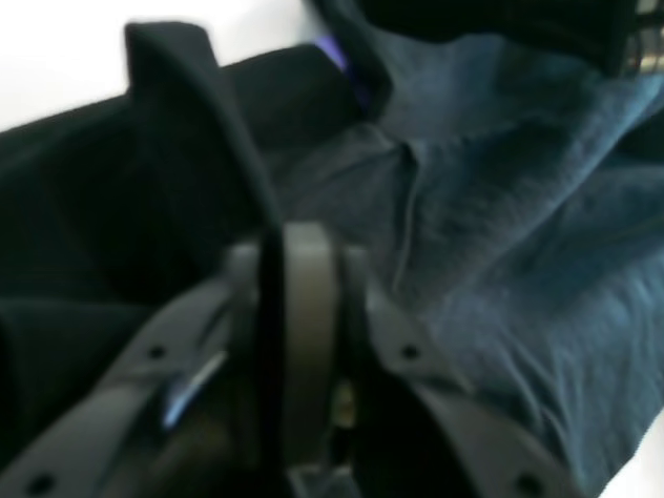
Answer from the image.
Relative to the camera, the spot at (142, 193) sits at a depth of 146 mm.
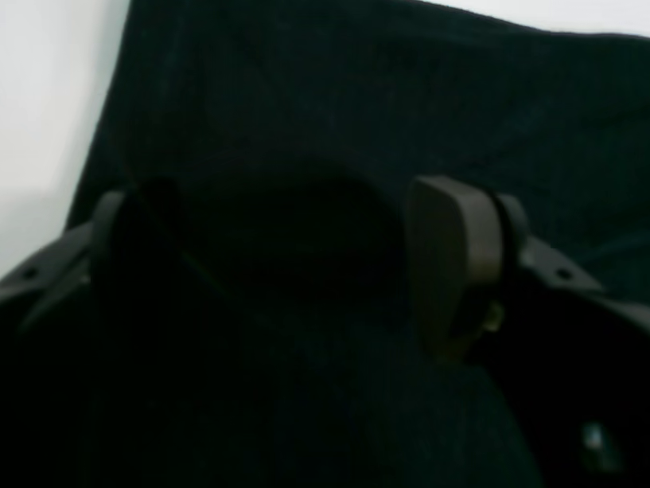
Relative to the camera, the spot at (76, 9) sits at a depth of 141 mm.
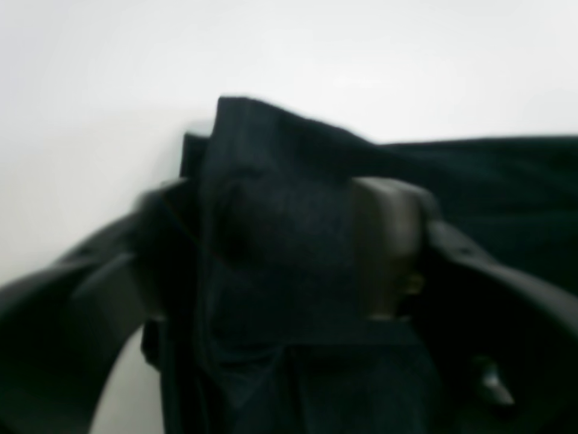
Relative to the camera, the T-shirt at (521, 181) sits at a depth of 158 mm.
